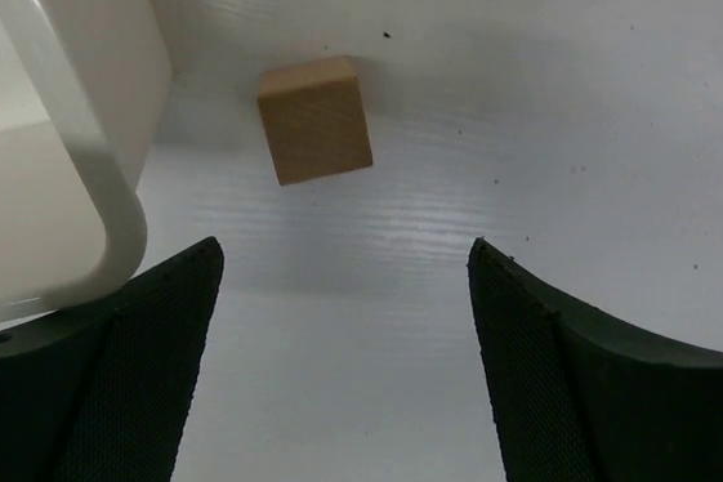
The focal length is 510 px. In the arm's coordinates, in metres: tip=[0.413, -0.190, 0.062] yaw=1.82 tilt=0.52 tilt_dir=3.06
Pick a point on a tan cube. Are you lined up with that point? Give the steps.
Tan cube: pixel (312, 112)
Going straight down, the gripper lands at: (324, 187)
Gap right in the image ~ -0.006 m
Gap up in the image ~ 0.036 m
Image right, in the arm's axes = (cos(yaw), sin(yaw)) = (cos(1.82), sin(1.82)) = (-0.247, 0.969)
Image up, in the arm's axes = (-sin(yaw), cos(yaw)) = (-0.969, -0.247)
Move = gap right * image right + gap up * image up = -0.006 * (-0.247, 0.969) + 0.036 * (-0.969, -0.247) = (-0.033, -0.015) m
Goal = tip + move = (0.413, -0.190) + (-0.033, -0.015) = (0.380, -0.205) m
Distance to move = sqrt((-0.033)**2 + (-0.015)**2) = 0.036 m
Lined up (within 0.02 m)? 0.036 >= 0.02, so no
